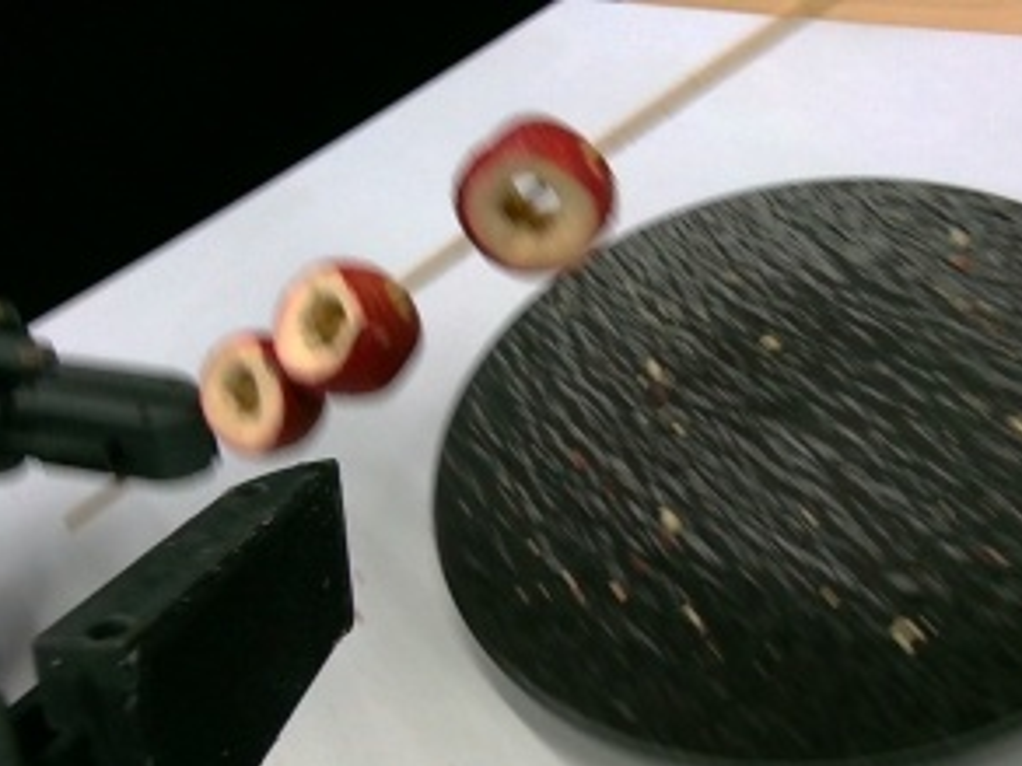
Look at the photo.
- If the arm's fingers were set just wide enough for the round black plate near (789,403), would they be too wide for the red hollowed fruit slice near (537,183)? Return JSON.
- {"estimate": "yes"}
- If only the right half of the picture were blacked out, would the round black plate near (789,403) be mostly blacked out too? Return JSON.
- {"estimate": "yes"}
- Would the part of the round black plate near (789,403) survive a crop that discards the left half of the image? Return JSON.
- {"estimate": "yes"}
